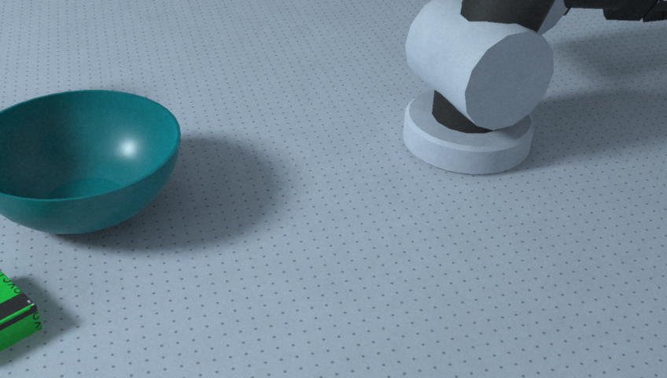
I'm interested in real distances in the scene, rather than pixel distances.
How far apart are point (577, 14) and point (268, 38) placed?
465 millimetres

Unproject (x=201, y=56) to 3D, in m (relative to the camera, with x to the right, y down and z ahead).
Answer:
(-0.172, -0.173, 1.050)

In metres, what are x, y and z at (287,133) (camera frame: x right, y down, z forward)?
(-0.051, -0.062, 0.896)

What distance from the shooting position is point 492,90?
0.787 m

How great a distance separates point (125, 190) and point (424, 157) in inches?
12.59

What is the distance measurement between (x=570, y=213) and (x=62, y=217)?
47.1 centimetres

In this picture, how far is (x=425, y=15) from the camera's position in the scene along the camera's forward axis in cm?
83.3

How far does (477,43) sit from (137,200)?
34.8 cm

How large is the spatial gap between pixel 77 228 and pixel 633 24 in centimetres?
85.9

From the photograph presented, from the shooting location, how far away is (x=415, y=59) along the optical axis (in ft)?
2.774

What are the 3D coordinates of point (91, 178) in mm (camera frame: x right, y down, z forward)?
(-242, -11, 807)

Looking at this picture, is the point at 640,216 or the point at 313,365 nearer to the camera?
the point at 313,365

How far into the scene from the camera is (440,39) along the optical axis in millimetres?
805

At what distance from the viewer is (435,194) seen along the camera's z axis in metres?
0.806

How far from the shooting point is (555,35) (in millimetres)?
1132

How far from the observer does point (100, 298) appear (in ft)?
2.203

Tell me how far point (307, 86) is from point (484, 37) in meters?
0.283

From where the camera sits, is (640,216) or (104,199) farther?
(640,216)

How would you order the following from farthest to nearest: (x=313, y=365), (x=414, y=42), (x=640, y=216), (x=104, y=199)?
(x=414, y=42) > (x=640, y=216) > (x=104, y=199) > (x=313, y=365)

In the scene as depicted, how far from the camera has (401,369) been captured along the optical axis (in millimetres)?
615

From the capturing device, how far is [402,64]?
1.046m

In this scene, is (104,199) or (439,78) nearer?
(104,199)

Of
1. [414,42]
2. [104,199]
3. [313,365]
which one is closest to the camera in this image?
[313,365]
